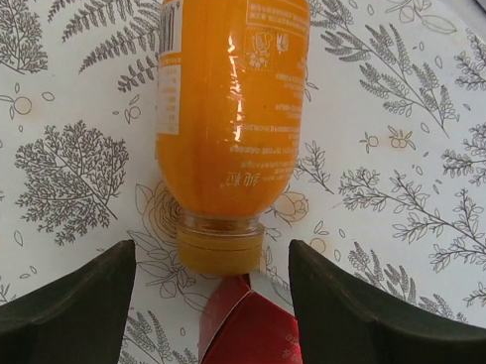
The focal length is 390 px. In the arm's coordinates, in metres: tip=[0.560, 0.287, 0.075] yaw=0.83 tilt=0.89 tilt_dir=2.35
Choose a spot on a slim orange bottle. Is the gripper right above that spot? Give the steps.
Slim orange bottle: pixel (235, 35)
Spot straight below the gripper: (208, 244)
Error right in the picture ≈ 0.008 m
Error up in the picture ≈ 0.077 m
Picture right, in the arm's axes = (cos(yaw), sin(yaw)) = (cos(0.83), sin(0.83)) = (0.675, 0.738)
Picture up, in the arm's axes = (-sin(yaw), cos(yaw)) = (-0.738, 0.675)
Move = error right · picture right + error up · picture up = 0.008 · (0.675, 0.738) + 0.077 · (-0.738, 0.675) = (-0.051, 0.058) m
Goal = tip + move = (0.560, 0.287) + (-0.051, 0.058) = (0.509, 0.345) m
Length of the move = √((-0.051)² + 0.058²) = 0.077 m
Lined up (within 0.02 m)? 0.077 ≥ 0.02, so no
